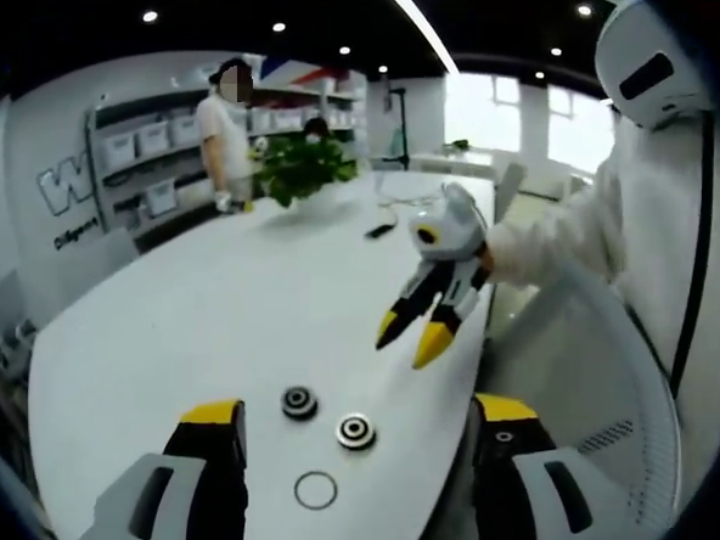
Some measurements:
Prompt: In this picture, how far from the camera is the point at (482, 355) in cm?
Response: 34.7 cm

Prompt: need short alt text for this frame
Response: Yellow-tipped grippers over a white table with small round metal parts, with a leafy green plant and storage shelves in the background.

Prompt: Distance to the person at (221, 129) exceeds distance to the spot at (302, 166) by how much in cm?
Response: 30.9 cm

Prompt: The spot at (302, 166) is how far from the person at (221, 129) in cm?
Response: 74.3 cm

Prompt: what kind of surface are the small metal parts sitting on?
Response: They're on a smooth white tabletop.

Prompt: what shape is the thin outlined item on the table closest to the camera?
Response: A thin round ring

Prompt: If I'm looking through this camera, how far away is the point at (342, 410) in cm?
Response: 27.6 cm

